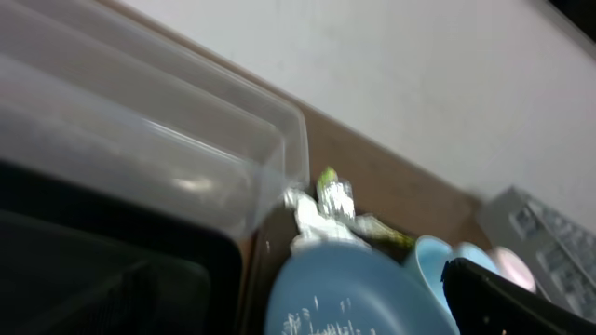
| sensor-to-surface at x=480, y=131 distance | 655 mm |
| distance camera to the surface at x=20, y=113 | 264 mm |
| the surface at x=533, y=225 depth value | 568 mm |
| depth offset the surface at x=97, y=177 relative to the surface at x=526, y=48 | -293 mm |
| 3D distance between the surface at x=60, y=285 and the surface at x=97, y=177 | 97 mm |
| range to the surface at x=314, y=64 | 571 mm |
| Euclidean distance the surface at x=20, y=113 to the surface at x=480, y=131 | 750 mm |
